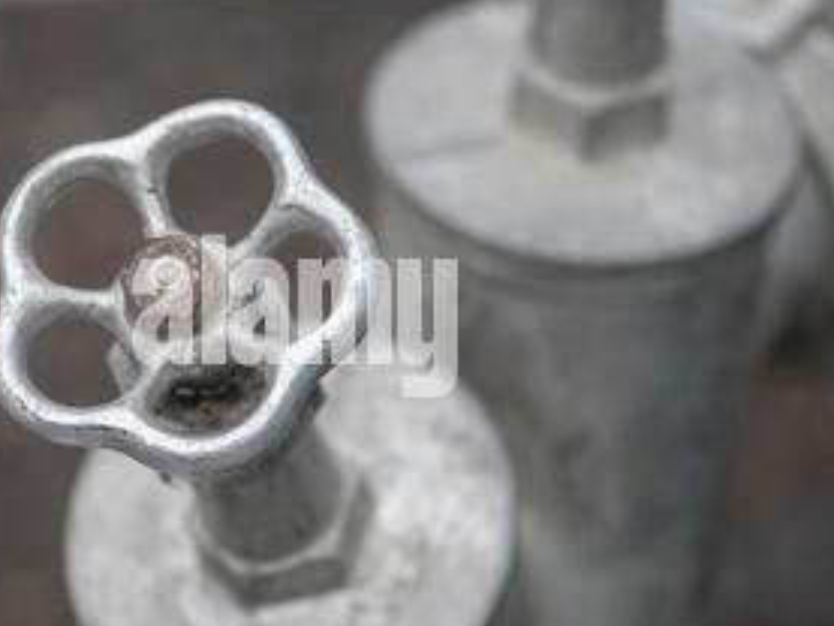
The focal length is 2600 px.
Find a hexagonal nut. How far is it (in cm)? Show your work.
Position in the image: (302, 564)
Edge pixels: (227, 585), (368, 519)
Apparent size = √((368 - 227)² + (585 - 519)²) = 156 px
Actual size ≈ 3.0 cm
Depth = focal length × actual size / apparent size = 2600 × 3.0 / 156 = 50.0 cm
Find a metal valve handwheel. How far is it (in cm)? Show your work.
Position in the image: (118, 308)
Edge pixels: (19, 419), (314, 176)
Apparent size = √((314 - 19)² + (419 - 176)²) = 382 px
Actual size ≈ 6.4 cm
Depth = focal length × actual size / apparent size = 2600 × 6.4 / 382 = 43.6 cm
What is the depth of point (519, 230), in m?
0.555
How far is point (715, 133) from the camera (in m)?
0.581
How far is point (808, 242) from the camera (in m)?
0.633
